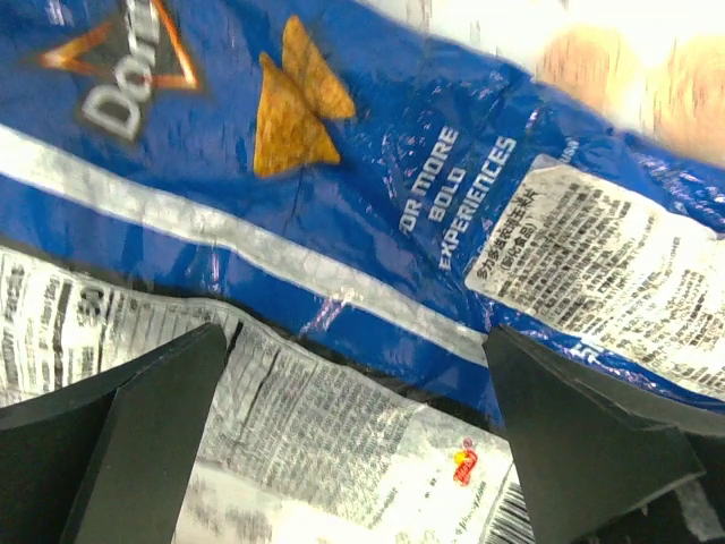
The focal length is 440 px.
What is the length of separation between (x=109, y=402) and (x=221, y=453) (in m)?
0.114

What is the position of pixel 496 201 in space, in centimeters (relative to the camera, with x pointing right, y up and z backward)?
(3.9, 2.3, -13.0)

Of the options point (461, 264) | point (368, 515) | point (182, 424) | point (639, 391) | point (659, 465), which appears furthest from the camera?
point (368, 515)

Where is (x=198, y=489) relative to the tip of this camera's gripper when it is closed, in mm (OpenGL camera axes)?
(-70, -74, -43)

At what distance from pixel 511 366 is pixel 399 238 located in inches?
2.02

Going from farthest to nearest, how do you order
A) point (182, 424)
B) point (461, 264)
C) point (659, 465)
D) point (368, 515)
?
1. point (368, 515)
2. point (461, 264)
3. point (182, 424)
4. point (659, 465)

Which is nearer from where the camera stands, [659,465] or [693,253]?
[659,465]

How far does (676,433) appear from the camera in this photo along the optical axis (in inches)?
2.44

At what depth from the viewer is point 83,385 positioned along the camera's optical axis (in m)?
0.092

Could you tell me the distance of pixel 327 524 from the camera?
0.626 feet

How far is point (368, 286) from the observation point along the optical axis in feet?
0.478

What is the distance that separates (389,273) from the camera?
0.145 metres

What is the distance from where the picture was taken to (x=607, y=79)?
13.7 cm

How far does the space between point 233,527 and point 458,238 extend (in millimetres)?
164

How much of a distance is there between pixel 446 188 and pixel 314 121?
4.5 centimetres

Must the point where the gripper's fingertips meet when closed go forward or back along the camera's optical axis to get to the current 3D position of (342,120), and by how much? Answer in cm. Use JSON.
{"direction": "back", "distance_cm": 1.8}

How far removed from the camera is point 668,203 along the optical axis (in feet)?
0.422

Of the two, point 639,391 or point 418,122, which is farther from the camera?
point 418,122

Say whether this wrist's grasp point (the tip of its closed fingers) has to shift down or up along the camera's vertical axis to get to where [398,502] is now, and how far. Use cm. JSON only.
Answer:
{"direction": "down", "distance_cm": 7.5}

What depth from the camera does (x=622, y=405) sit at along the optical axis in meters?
0.081

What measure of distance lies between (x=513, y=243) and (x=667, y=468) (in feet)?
0.261

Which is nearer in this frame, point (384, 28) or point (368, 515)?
point (384, 28)

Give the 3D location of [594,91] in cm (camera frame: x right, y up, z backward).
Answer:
(7.2, 5.9, -13.8)

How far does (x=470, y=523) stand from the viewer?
0.601 ft

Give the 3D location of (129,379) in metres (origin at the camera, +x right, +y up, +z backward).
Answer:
(-0.051, -0.022, -0.095)

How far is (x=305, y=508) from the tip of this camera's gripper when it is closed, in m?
0.093

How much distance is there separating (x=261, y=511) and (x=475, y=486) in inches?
3.69
